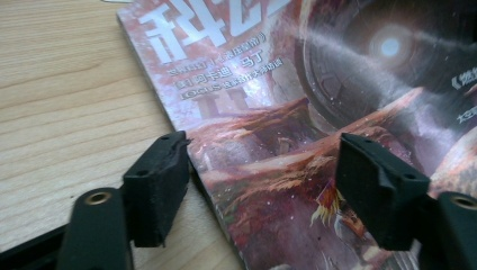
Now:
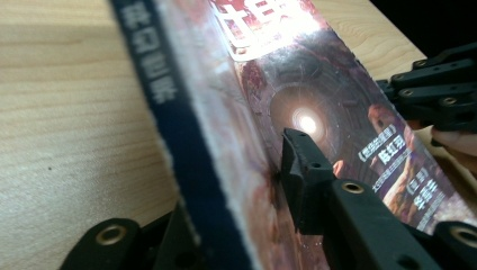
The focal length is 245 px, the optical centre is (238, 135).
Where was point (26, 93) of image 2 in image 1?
[49, 124]
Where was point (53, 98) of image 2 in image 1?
[74, 124]
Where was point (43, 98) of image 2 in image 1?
[65, 126]
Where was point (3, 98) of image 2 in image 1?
[30, 131]
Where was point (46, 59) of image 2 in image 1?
[67, 87]
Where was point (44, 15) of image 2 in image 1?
[65, 46]
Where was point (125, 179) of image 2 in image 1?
hidden
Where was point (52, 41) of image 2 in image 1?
[72, 69]
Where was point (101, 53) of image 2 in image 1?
[119, 72]
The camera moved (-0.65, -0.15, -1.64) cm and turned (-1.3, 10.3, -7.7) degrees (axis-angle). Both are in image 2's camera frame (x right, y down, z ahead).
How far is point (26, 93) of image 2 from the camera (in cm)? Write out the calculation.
In image 1: (49, 124)
Lens distortion: small
With the camera's turn undone = (49, 124) rotated by (1.3, -10.3, 7.7) degrees = (-30, 83)
Shift in x = -30 - 26 = -56 px
Pixels from centre = -30 - 238 = -268 px
Depth = (focal length · move right - pixels from centre · move ahead) / shift = (245 · (-0.65) - (-268) · (-1.64)) / (-56) = (-159.25 - 439.52) / (-56) = -598.77 / (-56) = 10.7 cm
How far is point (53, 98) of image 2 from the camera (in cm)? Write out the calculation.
In image 1: (74, 124)
Lens distortion: small
With the camera's turn undone = (74, 124) rotated by (1.3, -10.3, 7.7) degrees = (4, 88)
Shift in x = 4 - 53 = -49 px
Pixels from centre = 4 - 238 = -234 px
Depth = (focal length · move right - pixels from centre · move ahead) / shift = (245 · (-0.65) - (-234) · (-1.64)) / (-49) = (-159.25 - 383.76) / (-49) = -543.01 / (-49) = 11.1 cm
